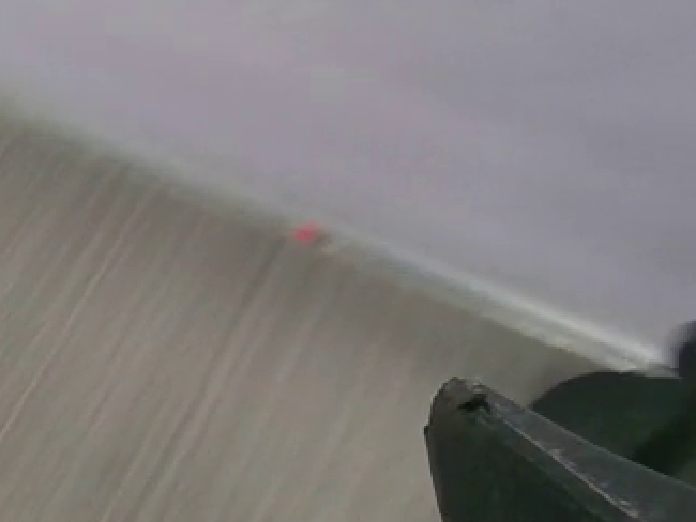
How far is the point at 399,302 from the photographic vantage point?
0.495 m

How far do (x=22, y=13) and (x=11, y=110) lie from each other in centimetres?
6.7

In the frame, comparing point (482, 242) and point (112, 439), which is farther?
point (482, 242)

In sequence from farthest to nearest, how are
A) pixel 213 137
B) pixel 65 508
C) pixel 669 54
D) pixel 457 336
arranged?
pixel 213 137 > pixel 457 336 > pixel 65 508 > pixel 669 54

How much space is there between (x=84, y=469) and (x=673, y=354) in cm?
29.7

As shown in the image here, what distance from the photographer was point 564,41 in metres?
0.374

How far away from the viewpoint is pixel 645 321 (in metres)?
0.497

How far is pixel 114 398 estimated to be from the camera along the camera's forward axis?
467mm

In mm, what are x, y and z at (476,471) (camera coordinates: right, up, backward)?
(17, -29, -132)

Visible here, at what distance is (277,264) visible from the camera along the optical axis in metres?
0.505

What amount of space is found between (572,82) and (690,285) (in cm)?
13.8

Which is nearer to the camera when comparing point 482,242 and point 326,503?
point 326,503

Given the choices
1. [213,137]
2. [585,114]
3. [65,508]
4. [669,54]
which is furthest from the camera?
[213,137]

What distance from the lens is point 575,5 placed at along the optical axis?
14.00 inches

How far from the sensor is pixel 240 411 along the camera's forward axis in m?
0.465

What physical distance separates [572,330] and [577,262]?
35mm

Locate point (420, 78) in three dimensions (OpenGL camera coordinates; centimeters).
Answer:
(3.0, 8.1, -42.4)

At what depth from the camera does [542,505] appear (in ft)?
0.356

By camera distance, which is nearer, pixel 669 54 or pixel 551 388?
pixel 669 54

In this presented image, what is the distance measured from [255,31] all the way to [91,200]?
150 mm

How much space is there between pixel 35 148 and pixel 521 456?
48.1cm

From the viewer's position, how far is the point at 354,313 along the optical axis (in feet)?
1.613

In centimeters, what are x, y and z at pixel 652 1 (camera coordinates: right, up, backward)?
(10.1, 8.9, -34.2)
